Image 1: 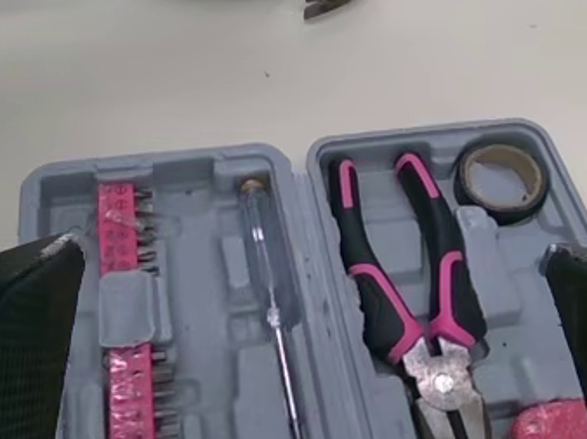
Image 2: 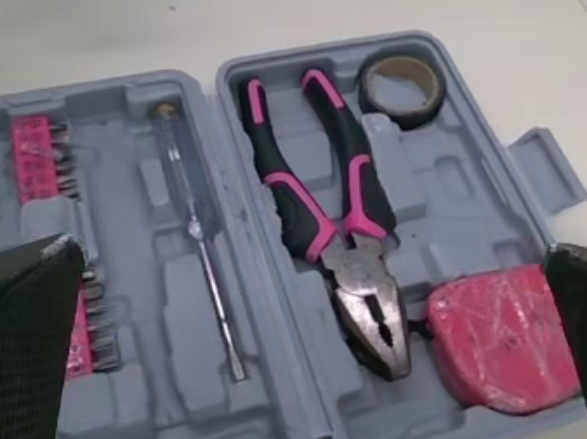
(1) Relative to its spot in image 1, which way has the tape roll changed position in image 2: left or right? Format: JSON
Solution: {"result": "left"}
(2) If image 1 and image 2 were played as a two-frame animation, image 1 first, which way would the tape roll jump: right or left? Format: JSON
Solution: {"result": "left"}
